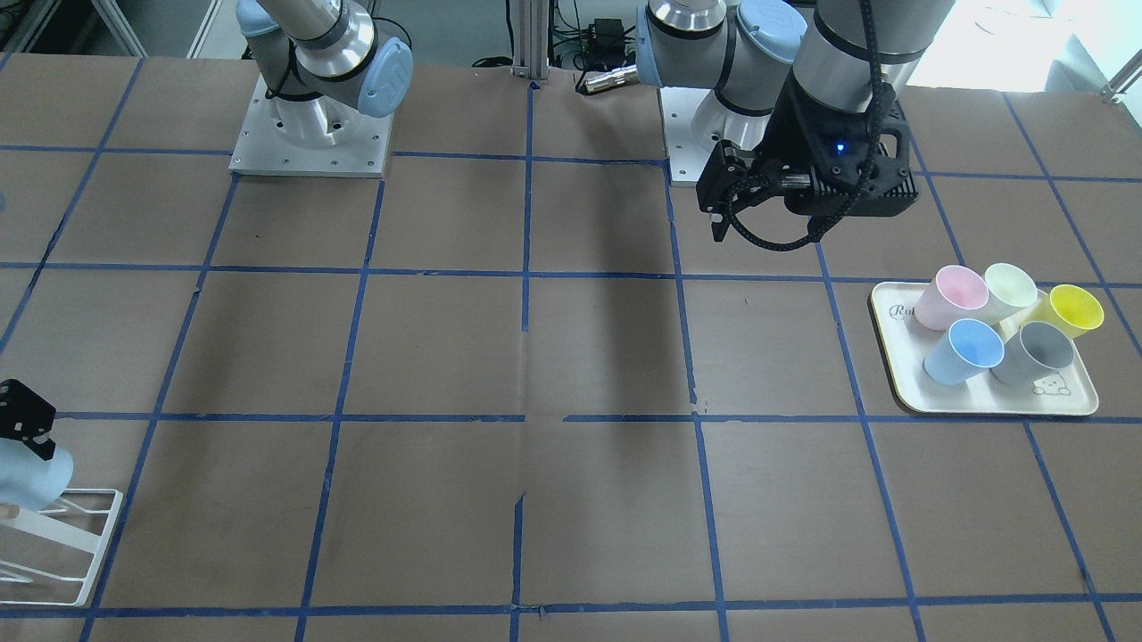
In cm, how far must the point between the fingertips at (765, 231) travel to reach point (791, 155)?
12.5
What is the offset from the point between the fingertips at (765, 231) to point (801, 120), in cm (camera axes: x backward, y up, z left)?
14.5, 5.5, 2.0
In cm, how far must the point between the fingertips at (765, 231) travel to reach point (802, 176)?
17.2
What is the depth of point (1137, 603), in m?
0.768
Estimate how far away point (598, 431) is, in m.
0.847
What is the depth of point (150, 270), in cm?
94.0
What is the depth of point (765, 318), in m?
0.951
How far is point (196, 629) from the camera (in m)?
0.707
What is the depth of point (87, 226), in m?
0.981
